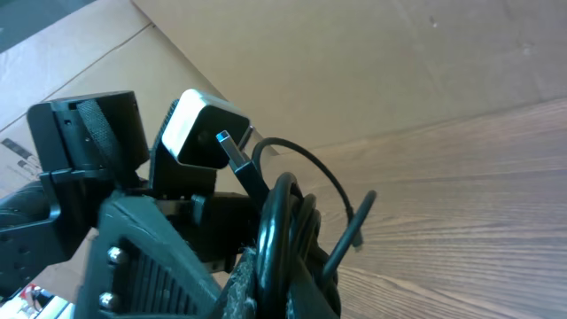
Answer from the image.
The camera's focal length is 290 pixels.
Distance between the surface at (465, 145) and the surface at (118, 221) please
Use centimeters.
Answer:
around 61.2 centimeters
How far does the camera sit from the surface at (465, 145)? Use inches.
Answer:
around 22.0 inches
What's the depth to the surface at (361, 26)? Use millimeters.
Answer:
around 575 millimeters
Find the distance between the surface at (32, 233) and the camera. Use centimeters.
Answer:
around 19.7 centimeters
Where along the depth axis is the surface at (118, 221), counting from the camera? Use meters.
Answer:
around 0.128 meters
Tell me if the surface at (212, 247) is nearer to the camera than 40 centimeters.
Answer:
yes
